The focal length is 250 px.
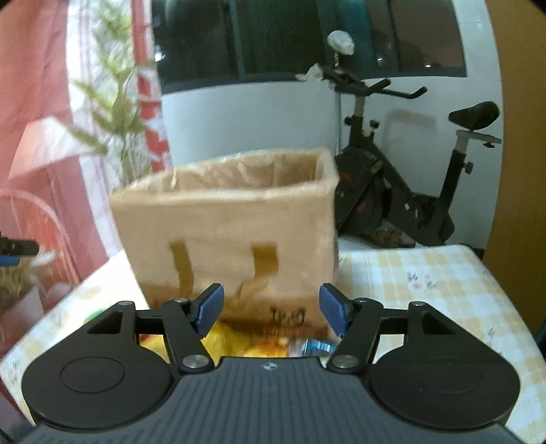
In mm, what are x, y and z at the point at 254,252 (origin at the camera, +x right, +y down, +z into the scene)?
(-18, 29, 277)

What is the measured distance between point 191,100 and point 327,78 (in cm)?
73.0

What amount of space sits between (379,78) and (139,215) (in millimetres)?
1571

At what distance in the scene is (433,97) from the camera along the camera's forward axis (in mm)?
990

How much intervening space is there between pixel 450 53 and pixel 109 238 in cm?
171.3

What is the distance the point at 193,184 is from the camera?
1.557ft

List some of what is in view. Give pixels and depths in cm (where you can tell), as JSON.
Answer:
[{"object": "black exercise bike", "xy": [403, 191], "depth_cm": 100.7}, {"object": "yellow snack bag", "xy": [225, 342], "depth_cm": 27.3}, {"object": "tall brown cardboard box", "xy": [225, 219], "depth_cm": 26.6}, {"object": "yellow-and-white checked tablecloth", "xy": [427, 273], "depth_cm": 41.1}, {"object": "dark window", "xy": [273, 38]}, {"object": "blue-and-silver packet", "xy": [316, 346], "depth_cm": 27.4}]

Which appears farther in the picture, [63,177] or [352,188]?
[352,188]

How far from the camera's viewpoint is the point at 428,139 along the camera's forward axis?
3.642 ft

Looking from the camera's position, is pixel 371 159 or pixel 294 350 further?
pixel 371 159

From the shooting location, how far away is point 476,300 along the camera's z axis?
312 mm

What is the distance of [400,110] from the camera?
3.931 ft

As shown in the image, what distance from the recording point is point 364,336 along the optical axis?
68 millimetres

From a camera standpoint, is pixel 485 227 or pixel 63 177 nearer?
pixel 63 177

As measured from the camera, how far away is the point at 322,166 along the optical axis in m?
0.34

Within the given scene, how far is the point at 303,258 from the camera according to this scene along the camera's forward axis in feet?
0.88

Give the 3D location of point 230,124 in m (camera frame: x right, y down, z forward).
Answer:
(-0.215, -0.535, 1.257)

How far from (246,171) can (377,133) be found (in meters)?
1.28
